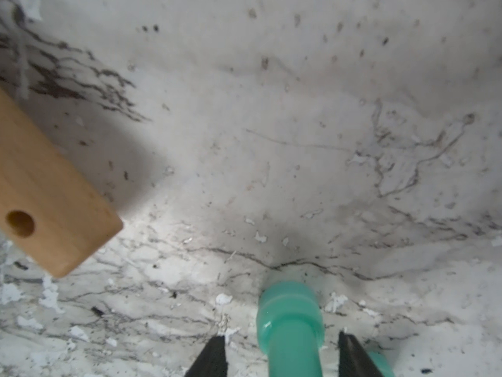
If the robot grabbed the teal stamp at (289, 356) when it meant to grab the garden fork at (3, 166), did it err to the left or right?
Right.

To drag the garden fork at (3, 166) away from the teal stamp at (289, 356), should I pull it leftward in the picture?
Yes.

